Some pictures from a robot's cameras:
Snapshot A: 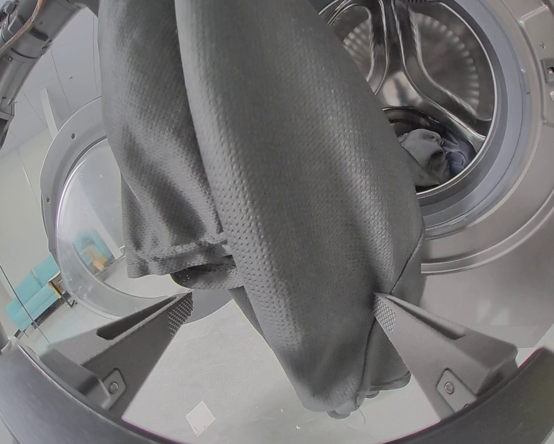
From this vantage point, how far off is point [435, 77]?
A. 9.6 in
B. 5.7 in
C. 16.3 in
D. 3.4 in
A
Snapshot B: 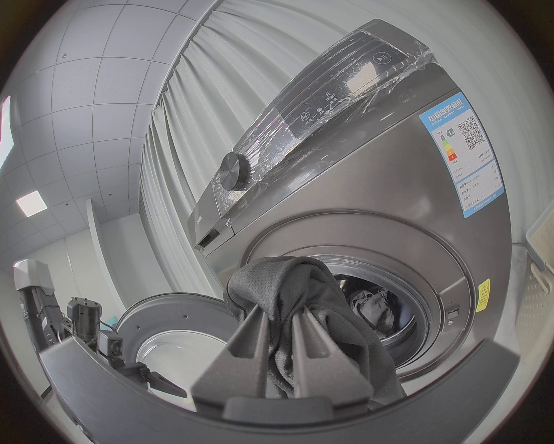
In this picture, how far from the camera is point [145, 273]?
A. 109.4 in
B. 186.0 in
A
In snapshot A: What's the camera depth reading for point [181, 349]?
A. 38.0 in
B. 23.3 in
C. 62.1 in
B
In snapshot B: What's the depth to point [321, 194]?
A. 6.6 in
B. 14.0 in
A
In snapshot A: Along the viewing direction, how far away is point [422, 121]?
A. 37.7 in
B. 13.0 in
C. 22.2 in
B
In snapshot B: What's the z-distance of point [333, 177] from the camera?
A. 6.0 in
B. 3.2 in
A
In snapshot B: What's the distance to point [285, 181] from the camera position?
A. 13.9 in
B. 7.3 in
B
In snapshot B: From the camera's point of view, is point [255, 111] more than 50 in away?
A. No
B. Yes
A
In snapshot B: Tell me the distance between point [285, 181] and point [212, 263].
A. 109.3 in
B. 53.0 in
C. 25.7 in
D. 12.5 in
D
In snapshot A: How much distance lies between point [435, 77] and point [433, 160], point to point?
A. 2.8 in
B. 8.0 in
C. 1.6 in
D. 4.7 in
B
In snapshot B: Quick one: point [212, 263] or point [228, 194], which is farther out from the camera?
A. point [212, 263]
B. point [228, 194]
A
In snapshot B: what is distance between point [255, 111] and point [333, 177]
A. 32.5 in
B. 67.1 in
A
